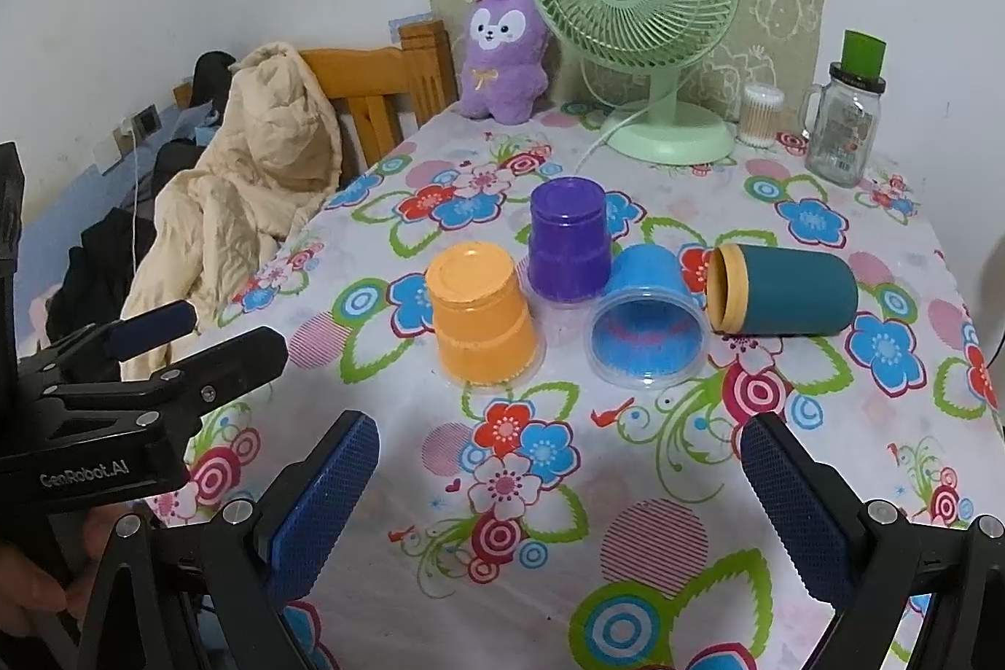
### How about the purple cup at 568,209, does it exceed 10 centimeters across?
nope

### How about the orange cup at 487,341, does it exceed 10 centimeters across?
nope

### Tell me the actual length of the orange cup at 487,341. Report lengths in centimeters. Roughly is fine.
9 centimeters

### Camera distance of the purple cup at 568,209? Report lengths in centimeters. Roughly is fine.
30 centimeters

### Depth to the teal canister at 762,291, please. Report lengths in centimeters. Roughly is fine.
28 centimeters

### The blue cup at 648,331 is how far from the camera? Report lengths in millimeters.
299 millimeters

